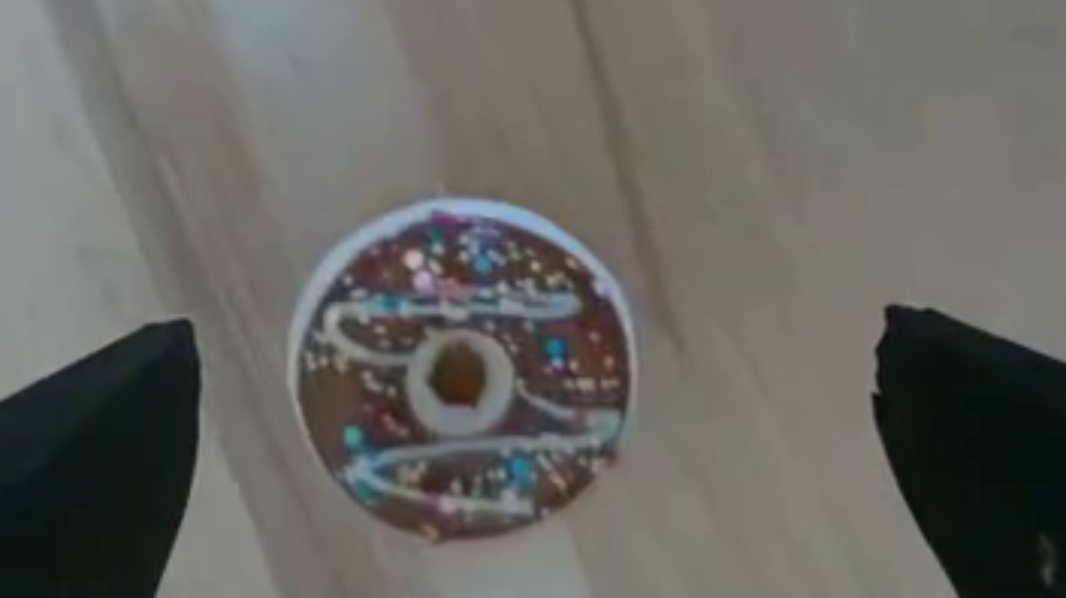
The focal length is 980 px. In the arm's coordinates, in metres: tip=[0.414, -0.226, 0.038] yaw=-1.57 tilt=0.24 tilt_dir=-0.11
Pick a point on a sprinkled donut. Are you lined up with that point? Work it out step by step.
Sprinkled donut: pixel (463, 324)
Spot straight below the gripper: (515, 300)
Error right in the image ≈ -0.006 m
Error up in the image ≈ -0.003 m
Image right, in the arm's axes = (cos(yaw), sin(yaw)) = (cos(-1.57), sin(-1.57)) = (0.001, -1.000)
Image up, in the arm's axes = (-sin(yaw), cos(yaw)) = (1.000, 0.001)
Move = error right · image right + error up · image up = -0.006 · (0.001, -1.000) + (-0.003) · (1.000, 0.001) = (-0.003, 0.006) m
Target = tip + move = (0.414, -0.226) + (-0.003, 0.006) = (0.411, -0.220) m
Distance to move = √((-0.003)² + 0.006²) = 0.007 m
Lined up (within 0.02 m)? 0.007 < 0.02, so yes
